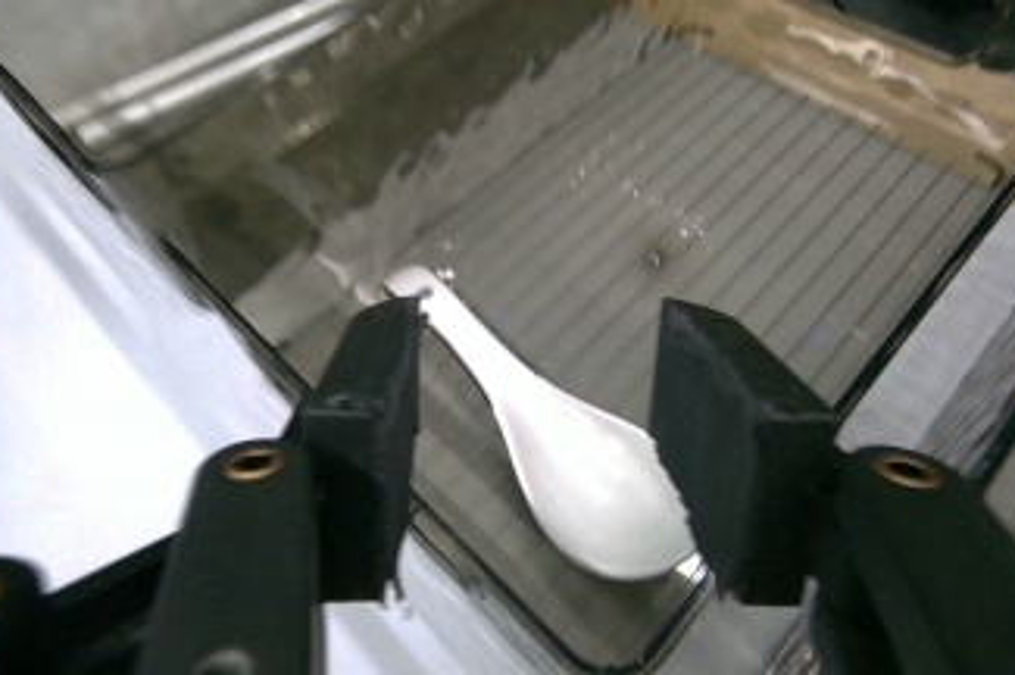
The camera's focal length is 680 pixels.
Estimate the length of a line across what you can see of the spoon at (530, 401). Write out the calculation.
True size ≈ 12.4 cm
Edge pixels: (425, 267), (667, 574)
Apparent size = √((667 − 425)² + (574 − 267)²) = 391 px
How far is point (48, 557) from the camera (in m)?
0.20
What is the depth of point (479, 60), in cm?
26.4
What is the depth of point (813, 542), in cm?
7.1
